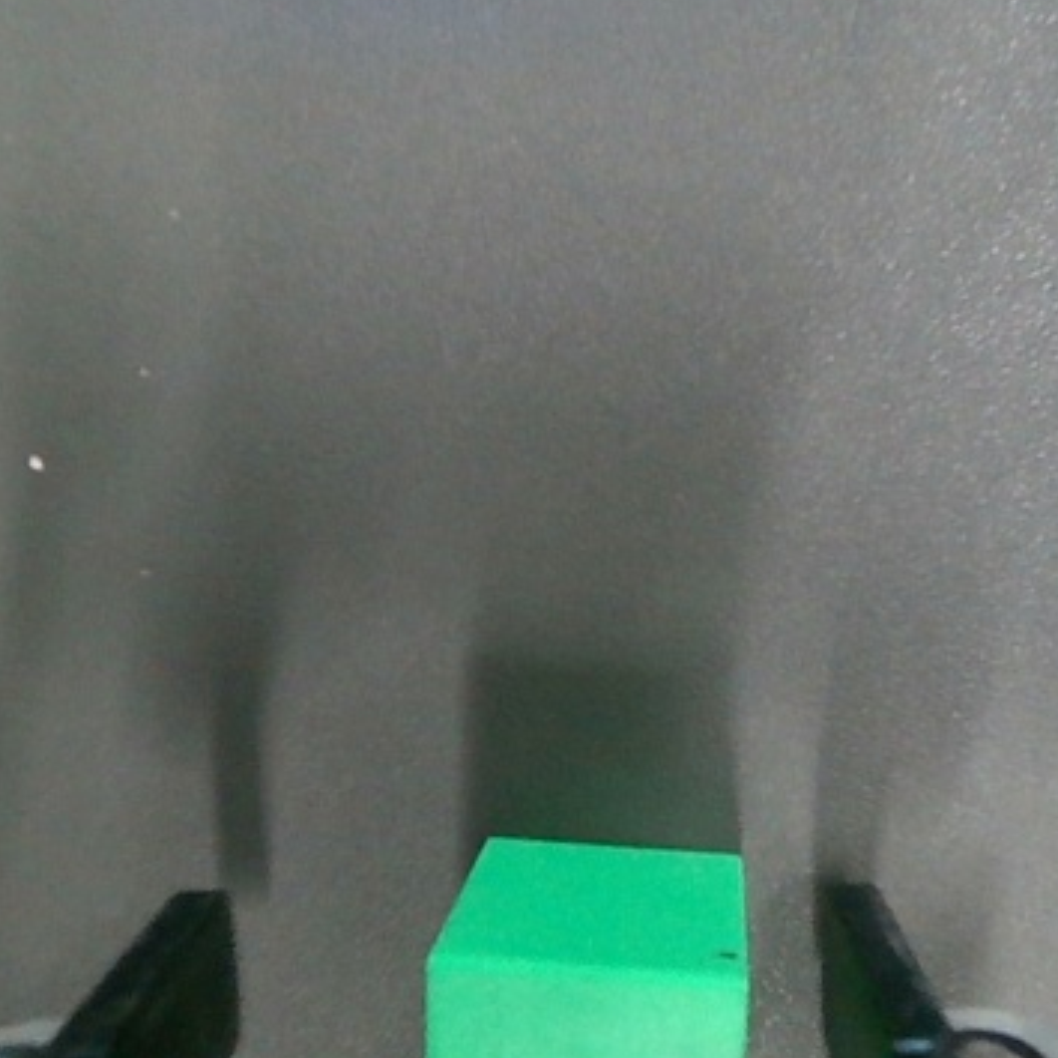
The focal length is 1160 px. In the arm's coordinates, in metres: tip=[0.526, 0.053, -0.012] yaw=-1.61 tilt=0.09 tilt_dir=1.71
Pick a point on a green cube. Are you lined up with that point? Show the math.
Green cube: pixel (590, 1050)
Where the gripper would land: (531, 976)
Gap right in the picture ≈ 0.013 m
Gap up in the picture ≈ 0.015 m, after correcting for the viewing angle (in raw pixels, the point is below the landing spot)
Picture right, in the arm's axes = (cos(yaw), sin(yaw)) = (cos(-1.61), sin(-1.61)) = (-0.039, -0.999)
Picture up, in the arm's axes = (-sin(yaw), cos(yaw)) = (0.999, -0.039)
Move = gap right × picture right + gap up × picture up = 0.013 × (-0.039, -0.999) + 0.015 × (0.999, -0.039) = (0.014, -0.014) m
New position = tip + move = (0.526, 0.053) + (0.014, -0.014) = (0.540, 0.039) m
Length of the move = √(0.014² + (-0.014)²) = 0.01980 m
Lined up (within 0.02 m)? 0.01980 < 0.02, so yes
